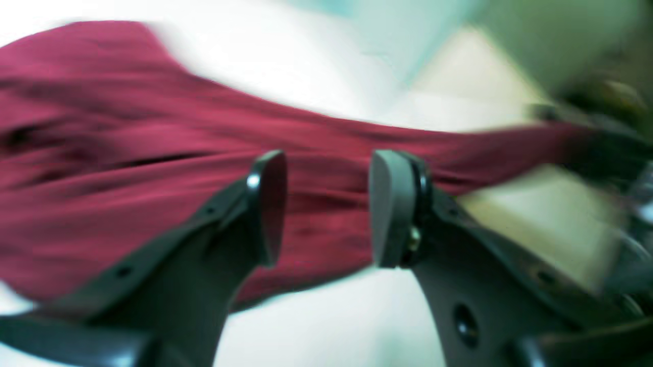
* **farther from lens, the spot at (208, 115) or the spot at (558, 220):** The spot at (558, 220)
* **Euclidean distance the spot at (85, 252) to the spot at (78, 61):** 175 mm
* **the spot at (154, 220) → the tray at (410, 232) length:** Not found
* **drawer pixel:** Not in view
